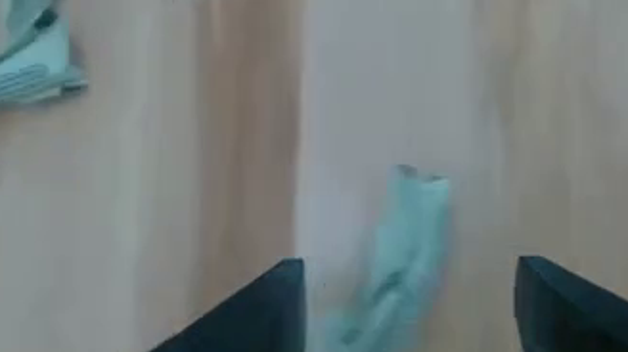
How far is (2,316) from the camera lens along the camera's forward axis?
0.576 feet

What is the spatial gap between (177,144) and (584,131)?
104mm

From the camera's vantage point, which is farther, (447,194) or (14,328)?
(14,328)

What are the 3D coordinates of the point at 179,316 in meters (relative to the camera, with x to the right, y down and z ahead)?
(-0.034, 0.036, 0.163)

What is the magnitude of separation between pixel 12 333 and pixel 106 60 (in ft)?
0.260

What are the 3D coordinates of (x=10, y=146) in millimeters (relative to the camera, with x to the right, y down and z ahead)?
(-86, -8, 182)

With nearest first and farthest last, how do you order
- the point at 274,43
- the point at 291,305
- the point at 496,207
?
the point at 291,305 < the point at 496,207 < the point at 274,43

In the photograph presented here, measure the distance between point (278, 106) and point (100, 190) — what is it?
5.4cm

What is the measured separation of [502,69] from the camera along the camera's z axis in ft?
0.491

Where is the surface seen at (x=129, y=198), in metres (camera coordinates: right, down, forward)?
(-0.049, 0.006, 0.171)

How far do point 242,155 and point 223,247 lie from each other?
0.080 ft

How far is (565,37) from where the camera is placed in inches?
5.78

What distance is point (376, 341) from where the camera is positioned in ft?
0.468

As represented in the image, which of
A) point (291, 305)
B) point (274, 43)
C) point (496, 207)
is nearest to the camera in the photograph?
point (291, 305)

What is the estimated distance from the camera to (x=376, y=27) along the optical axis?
159 millimetres

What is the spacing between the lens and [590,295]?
0.085 metres

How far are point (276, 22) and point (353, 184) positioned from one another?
49 mm

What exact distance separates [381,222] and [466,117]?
0.033 m

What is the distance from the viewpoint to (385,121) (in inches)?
6.12

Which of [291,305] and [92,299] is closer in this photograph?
[291,305]

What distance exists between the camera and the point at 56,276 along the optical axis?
173mm

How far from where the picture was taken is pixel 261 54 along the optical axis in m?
0.166
